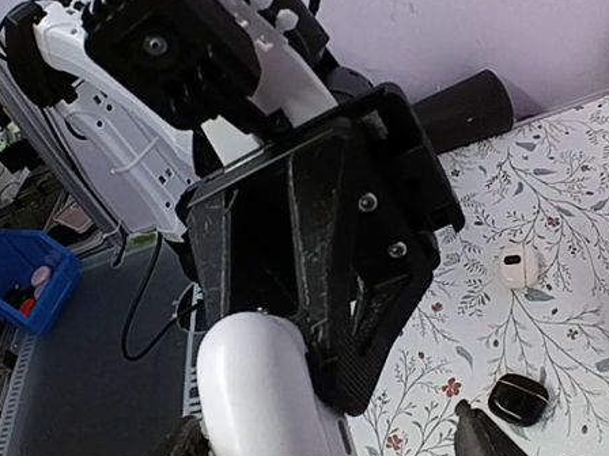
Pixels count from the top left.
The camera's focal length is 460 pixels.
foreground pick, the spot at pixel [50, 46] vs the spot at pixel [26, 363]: spot at pixel [50, 46]
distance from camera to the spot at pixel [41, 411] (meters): 0.585
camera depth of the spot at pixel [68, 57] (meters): 0.325
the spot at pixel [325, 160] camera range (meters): 0.134
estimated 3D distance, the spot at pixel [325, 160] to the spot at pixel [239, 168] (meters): 0.043
